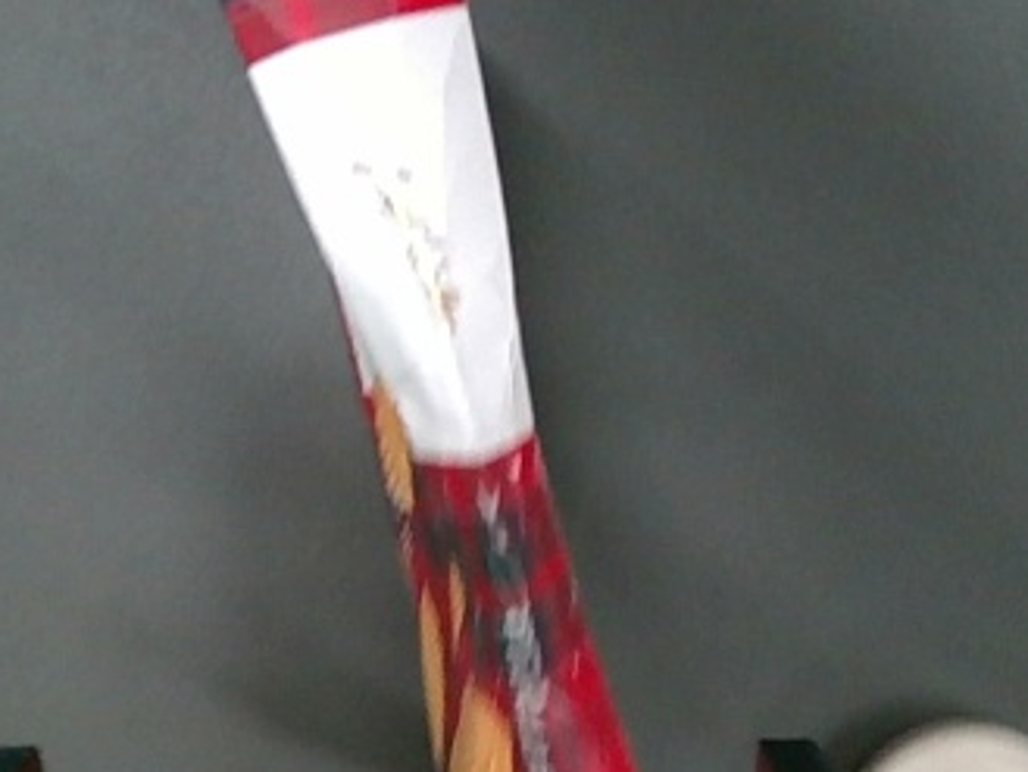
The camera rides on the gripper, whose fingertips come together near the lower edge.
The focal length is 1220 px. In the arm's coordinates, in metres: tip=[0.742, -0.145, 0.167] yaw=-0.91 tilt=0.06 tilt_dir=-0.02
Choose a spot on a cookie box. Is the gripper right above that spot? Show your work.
Cookie box: pixel (457, 507)
Spot straight below the gripper: (402, 596)
Offset right in the picture ≈ 0.011 m
Offset up in the picture ≈ 0.022 m
Picture right, in the arm's axes = (cos(yaw), sin(yaw)) = (cos(-0.91), sin(-0.91)) = (0.614, -0.790)
Picture up, in the arm's axes = (-sin(yaw), cos(yaw)) = (0.790, 0.614)
Move = offset right × picture right + offset up × picture up = 0.011 × (0.614, -0.790) + 0.022 × (0.790, 0.614) = (0.024, 0.005) m
Goal = tip + move = (0.742, -0.145) + (0.024, 0.005) = (0.766, -0.140) m
Length of the move = √(0.024² + 0.005²) = 0.025 m
Lined up (within 0.02 m)? 0.025 ≥ 0.02, so no
